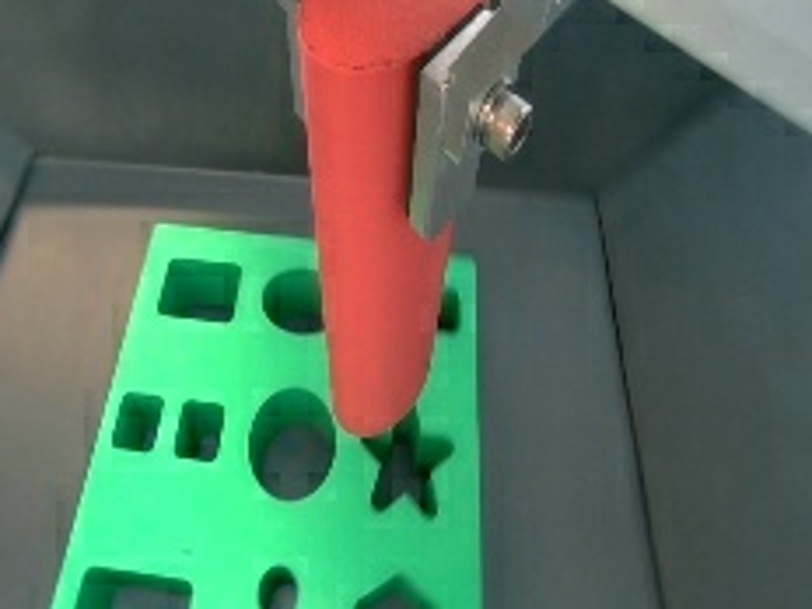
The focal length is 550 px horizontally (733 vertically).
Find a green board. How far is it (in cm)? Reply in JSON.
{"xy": [229, 537], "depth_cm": 30.4}
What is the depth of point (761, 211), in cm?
35.7
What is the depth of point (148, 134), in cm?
46.2
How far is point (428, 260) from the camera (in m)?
0.169
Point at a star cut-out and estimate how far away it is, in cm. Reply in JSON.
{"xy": [407, 460], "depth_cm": 36.8}
